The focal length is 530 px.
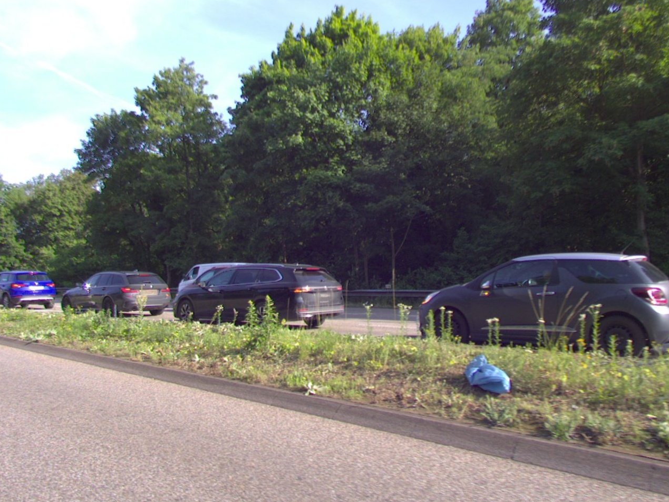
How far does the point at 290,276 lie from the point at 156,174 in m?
26.4

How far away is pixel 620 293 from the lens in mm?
6818

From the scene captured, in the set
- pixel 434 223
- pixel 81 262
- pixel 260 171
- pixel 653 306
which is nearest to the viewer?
pixel 653 306

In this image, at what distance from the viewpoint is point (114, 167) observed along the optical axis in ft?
127

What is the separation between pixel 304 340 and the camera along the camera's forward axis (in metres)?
8.15

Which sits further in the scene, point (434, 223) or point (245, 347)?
point (434, 223)

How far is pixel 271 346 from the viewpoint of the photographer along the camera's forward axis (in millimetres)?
8456

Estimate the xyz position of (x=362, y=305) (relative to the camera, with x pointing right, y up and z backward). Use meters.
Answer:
(0.37, -0.69, -6.89)

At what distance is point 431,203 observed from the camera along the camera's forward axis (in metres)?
28.0

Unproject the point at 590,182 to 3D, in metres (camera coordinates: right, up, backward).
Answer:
(9.26, 2.40, -19.07)

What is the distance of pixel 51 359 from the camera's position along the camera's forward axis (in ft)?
33.7

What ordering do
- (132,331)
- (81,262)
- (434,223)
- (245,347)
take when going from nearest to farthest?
(245,347), (132,331), (434,223), (81,262)

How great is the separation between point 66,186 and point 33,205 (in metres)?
4.61

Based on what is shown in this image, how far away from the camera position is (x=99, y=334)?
449 inches

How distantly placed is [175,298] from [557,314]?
9.47 meters

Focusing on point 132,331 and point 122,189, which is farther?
point 122,189

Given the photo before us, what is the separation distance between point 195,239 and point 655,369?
118 ft

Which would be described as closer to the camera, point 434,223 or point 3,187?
point 434,223

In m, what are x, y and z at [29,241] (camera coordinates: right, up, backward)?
(-38.18, 1.14, -66.06)

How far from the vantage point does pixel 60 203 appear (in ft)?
214

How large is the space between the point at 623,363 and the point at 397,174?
20.6m

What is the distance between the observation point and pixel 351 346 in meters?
7.47

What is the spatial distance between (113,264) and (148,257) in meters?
14.2
